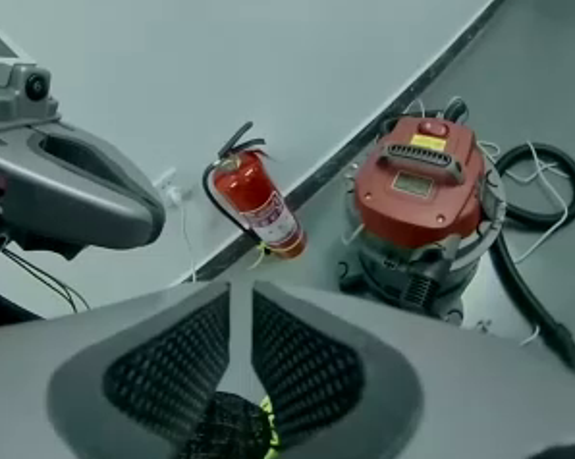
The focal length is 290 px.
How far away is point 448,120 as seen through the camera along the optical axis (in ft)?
2.308

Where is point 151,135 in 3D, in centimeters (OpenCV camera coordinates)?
(-30.0, -19.6, 56.6)

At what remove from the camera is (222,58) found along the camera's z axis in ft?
1.785

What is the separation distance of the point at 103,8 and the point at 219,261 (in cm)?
80.1

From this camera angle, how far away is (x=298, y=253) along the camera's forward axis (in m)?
0.955

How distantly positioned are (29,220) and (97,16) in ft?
1.628

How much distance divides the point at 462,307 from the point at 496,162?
480 mm

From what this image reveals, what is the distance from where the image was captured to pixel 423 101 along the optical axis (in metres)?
1.073

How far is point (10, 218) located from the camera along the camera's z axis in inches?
3.90

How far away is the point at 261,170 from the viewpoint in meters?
0.673

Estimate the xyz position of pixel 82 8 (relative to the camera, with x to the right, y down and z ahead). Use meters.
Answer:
(-0.359, -0.368, 0.323)

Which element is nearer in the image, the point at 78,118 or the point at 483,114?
the point at 78,118

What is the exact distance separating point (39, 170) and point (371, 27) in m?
0.938

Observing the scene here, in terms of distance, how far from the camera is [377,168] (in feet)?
1.639

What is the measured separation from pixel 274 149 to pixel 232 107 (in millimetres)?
206

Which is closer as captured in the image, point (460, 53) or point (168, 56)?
point (168, 56)

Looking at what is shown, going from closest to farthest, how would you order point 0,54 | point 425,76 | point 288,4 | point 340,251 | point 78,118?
point 0,54, point 78,118, point 288,4, point 340,251, point 425,76

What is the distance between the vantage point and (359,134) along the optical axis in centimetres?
98.9

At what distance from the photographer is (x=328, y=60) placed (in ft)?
2.356

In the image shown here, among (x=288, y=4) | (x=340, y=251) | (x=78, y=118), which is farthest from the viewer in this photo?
(x=340, y=251)

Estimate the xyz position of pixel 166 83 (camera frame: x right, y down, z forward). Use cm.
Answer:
(-25.0, -29.6, 51.1)

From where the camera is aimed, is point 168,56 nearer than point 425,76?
Yes

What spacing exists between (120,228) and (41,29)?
515 millimetres
